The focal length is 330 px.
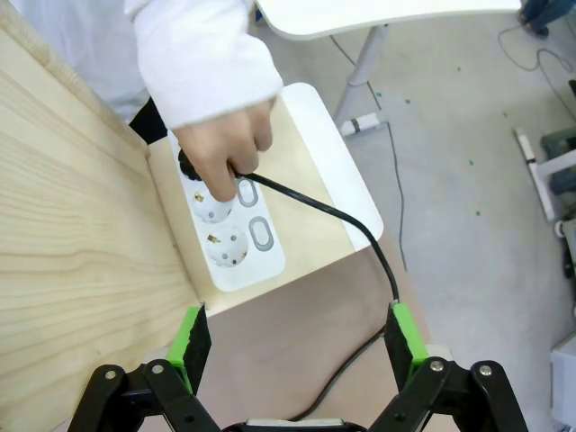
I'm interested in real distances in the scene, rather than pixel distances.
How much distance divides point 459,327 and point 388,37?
1.481m

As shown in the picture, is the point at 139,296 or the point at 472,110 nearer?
the point at 139,296

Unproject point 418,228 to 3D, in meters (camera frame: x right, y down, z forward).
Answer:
(0.561, 0.023, 1.329)

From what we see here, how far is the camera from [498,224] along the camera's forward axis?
1346mm

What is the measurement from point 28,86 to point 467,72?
6.260 feet

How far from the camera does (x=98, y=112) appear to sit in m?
0.221

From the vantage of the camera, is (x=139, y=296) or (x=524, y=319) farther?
(x=524, y=319)

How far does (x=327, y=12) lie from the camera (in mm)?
440

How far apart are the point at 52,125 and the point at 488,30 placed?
231.1cm

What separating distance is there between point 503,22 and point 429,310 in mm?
1980

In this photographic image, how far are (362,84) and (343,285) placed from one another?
28.99 inches

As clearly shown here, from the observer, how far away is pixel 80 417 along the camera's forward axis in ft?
0.211

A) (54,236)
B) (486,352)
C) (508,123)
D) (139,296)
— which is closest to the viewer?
(54,236)

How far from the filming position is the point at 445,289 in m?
1.295

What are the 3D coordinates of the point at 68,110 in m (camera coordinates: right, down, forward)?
(-0.143, -0.073, 0.170)

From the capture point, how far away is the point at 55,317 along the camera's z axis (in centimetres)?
10.0

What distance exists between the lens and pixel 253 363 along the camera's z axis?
14.16 inches

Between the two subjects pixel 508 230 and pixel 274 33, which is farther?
pixel 274 33

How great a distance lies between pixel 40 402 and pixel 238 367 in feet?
1.020

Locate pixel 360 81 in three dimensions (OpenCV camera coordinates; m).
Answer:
(0.213, -0.418, 0.888)

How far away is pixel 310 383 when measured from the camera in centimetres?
36.0

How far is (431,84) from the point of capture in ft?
4.732

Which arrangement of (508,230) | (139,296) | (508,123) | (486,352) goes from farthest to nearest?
(508,123) > (508,230) > (486,352) > (139,296)
